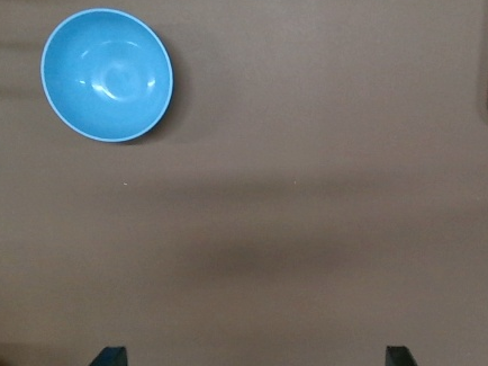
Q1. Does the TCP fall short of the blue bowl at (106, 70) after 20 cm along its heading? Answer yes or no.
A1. yes

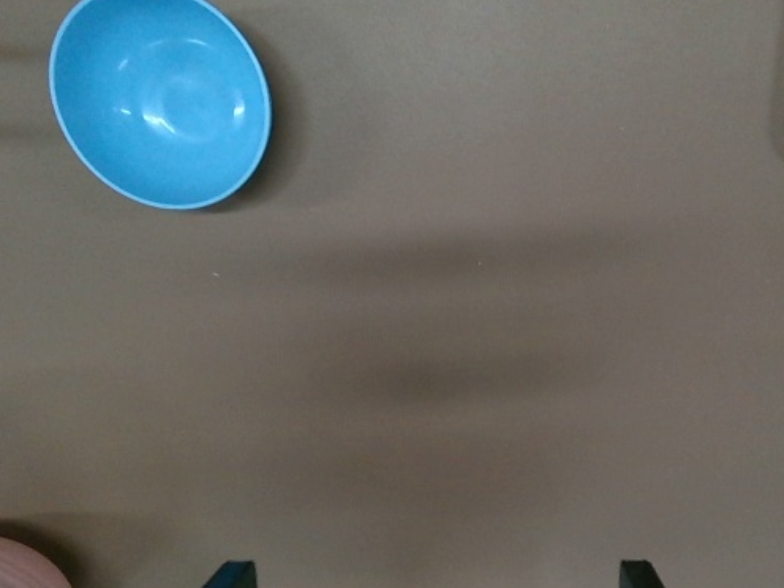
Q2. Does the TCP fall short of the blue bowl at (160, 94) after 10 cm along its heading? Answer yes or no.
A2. yes

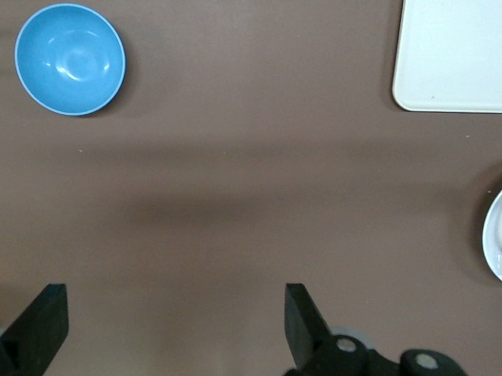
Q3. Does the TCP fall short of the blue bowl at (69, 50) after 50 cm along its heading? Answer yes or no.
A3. no

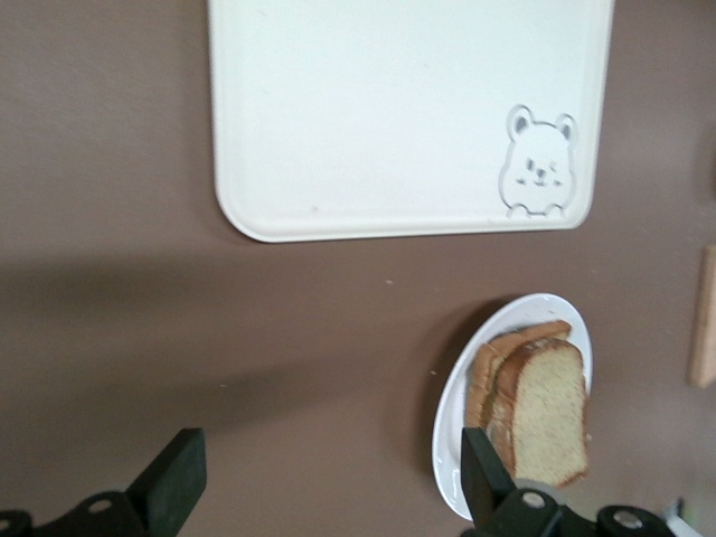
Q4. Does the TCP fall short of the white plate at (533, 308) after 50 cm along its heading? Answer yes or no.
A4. no

